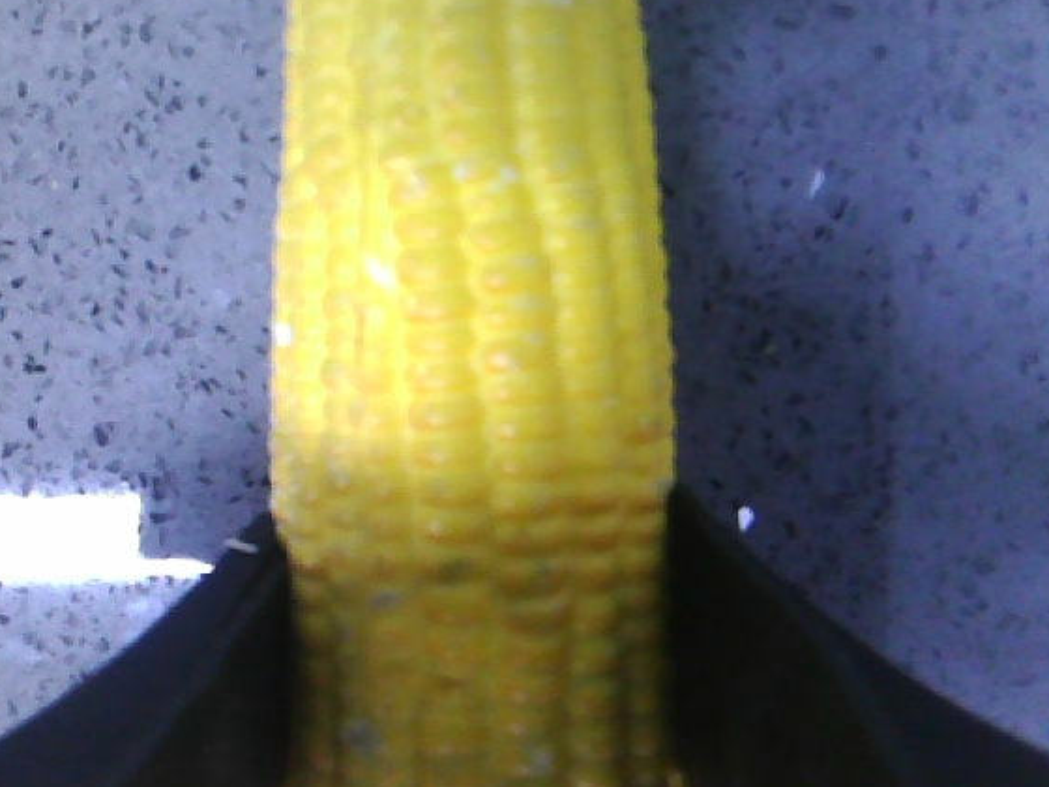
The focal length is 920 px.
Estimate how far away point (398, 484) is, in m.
0.09
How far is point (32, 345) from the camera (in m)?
0.14
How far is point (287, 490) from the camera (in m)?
0.10
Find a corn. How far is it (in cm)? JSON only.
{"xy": [472, 424], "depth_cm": 9.3}
